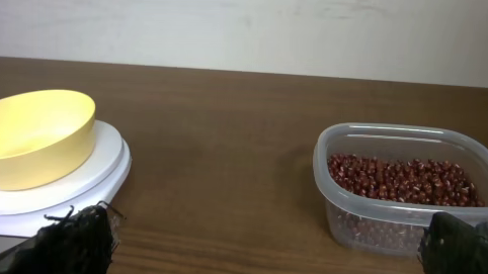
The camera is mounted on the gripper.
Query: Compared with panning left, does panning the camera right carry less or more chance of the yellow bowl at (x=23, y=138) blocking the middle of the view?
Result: less
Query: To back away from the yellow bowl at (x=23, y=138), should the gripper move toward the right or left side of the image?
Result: right
